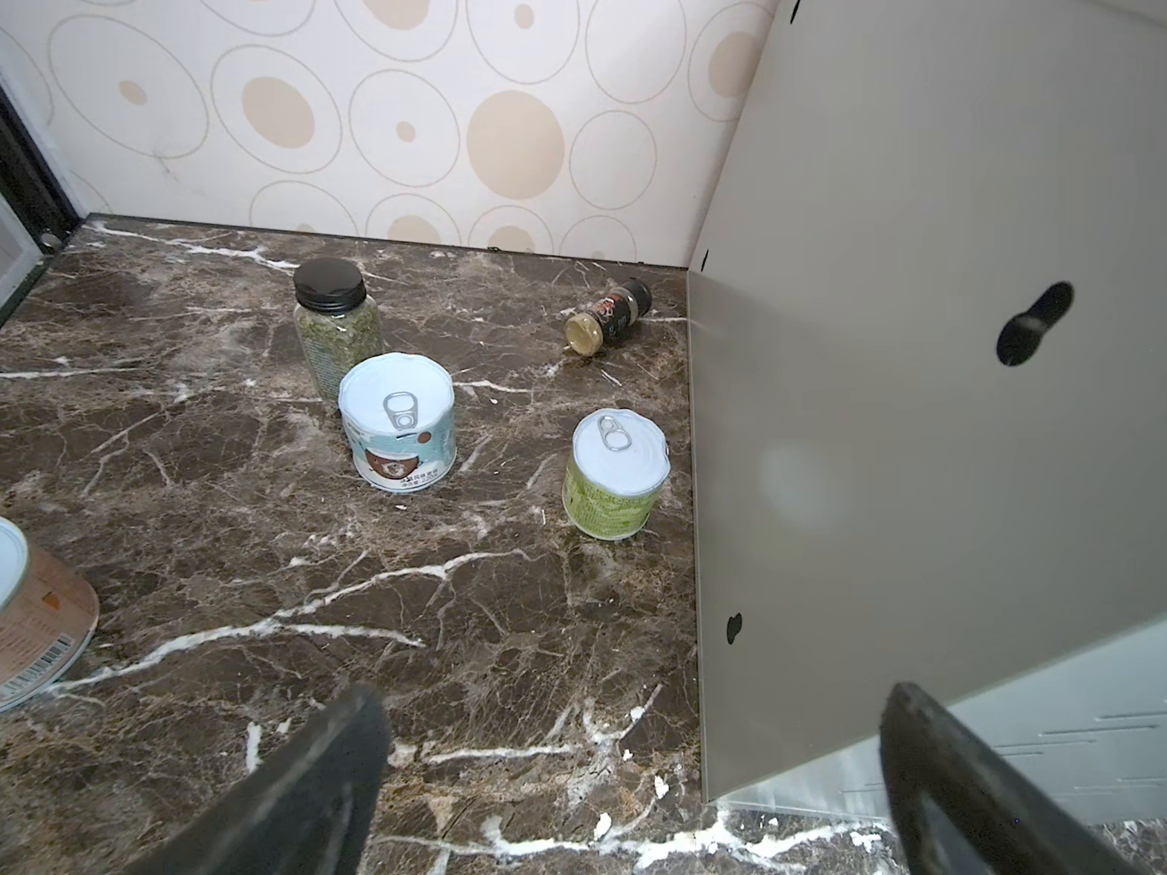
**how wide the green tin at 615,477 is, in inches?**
2.8 in wide.

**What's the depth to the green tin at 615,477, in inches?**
Depth: 13.9 in.

